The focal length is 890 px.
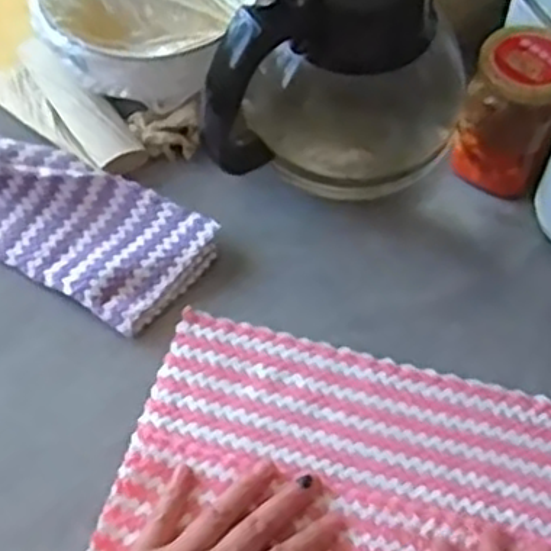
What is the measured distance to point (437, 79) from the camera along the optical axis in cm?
64.4

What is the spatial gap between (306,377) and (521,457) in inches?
5.61

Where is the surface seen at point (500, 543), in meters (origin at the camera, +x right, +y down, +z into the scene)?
(0.132, 0.156, 0.521)

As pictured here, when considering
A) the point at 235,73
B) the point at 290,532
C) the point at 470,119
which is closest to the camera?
the point at 290,532

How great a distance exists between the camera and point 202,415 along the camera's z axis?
57.1 cm

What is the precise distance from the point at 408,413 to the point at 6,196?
0.33 m

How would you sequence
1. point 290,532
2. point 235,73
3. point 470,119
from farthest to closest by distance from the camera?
point 470,119
point 235,73
point 290,532

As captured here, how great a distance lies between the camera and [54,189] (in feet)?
2.14

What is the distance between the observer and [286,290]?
0.64 metres

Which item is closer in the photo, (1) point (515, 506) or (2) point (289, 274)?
(1) point (515, 506)

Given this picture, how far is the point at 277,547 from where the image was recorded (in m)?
0.51

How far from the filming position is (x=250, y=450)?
21.99 inches

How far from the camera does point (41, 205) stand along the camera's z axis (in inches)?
25.56

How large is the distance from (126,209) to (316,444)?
0.22 metres

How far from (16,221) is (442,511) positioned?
35.8cm

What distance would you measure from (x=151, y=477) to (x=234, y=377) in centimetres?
8.8

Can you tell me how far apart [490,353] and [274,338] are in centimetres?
14.4

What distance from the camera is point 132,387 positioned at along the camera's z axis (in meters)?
0.58

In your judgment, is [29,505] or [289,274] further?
[289,274]

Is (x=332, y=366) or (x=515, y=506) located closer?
(x=515, y=506)

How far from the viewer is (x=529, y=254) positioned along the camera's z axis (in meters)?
0.64

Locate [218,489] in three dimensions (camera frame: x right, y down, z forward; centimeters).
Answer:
(-3.5, 13.1, 53.9)

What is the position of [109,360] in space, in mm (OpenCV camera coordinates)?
(-112, 57, 595)
